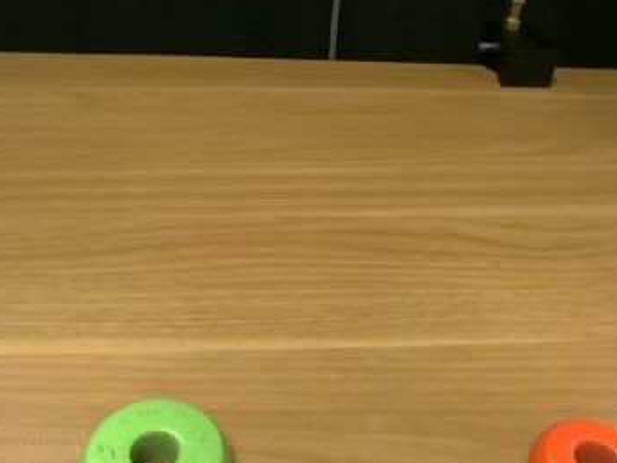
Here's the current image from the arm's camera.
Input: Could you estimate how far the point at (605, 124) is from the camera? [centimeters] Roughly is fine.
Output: Approx. 54 cm
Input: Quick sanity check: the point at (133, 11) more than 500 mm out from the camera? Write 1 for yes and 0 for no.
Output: 1
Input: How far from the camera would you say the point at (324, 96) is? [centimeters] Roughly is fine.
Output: Approx. 54 cm
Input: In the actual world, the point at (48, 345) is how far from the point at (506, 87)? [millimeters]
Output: Approx. 439 mm
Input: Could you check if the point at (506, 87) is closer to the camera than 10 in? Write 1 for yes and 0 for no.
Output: 0
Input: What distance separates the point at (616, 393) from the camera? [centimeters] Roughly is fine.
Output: Approx. 31 cm
